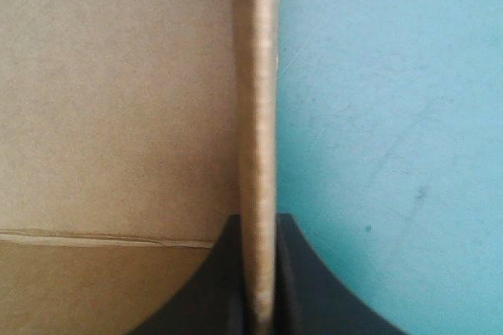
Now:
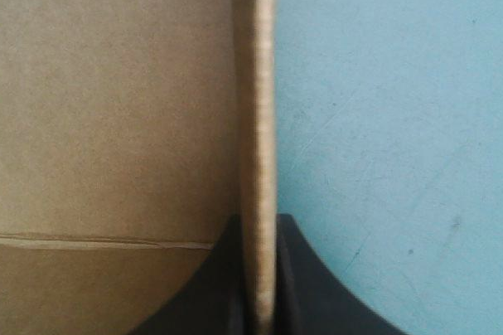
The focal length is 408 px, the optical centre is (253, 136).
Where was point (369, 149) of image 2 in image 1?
[319, 114]
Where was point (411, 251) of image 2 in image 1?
[369, 227]
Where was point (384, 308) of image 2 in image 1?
hidden
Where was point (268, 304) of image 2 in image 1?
moved
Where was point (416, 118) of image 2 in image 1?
[374, 73]
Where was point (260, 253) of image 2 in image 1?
moved
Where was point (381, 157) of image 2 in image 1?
[334, 123]
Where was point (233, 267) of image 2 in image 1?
on the gripper
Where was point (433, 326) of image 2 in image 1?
[396, 306]
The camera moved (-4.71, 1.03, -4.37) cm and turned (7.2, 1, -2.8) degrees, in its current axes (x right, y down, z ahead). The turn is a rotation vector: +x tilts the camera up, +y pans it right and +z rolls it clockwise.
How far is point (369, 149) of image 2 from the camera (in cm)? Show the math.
In image 1: (319, 114)
Lens distortion: small
Without the rotation = (319, 114) rotated by (-7.2, -1, 2.8) degrees = (312, 168)
Disparity in x = 312 − 369 = -57 px
Pixels from centre = 312 − 253 = 59 px
Depth = (focal length × move right − pixels from centre × move ahead) / disparity = (408 × (-4.71) − 59 × (-4.37)) / (-57) = (-1921.68 − (-257.83)) / (-57) = -1663.85 / (-57) = 29.2 cm
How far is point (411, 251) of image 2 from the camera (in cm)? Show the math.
In image 1: (369, 227)
Lens distortion: small
Without the rotation = (369, 227) rotated by (-7.2, -1, 2.8) degrees = (360, 288)
Disparity in x = 360 − 411 = -51 px
Pixels from centre = 360 − 253 = 107 px
Depth = (focal length × move right − pixels from centre × move ahead) / disparity = (408 × (-4.71) − 107 × (-4.37)) / (-51) = (-1921.68 − (-467.59)) / (-51) = -1454.09 / (-51) = 28.5 cm
